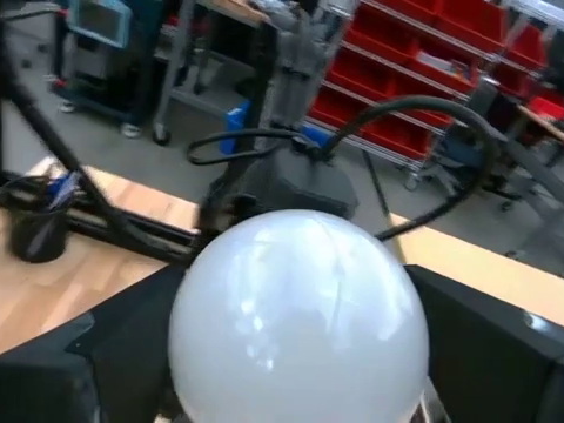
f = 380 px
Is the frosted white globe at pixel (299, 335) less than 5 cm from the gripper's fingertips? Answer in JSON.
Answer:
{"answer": true}
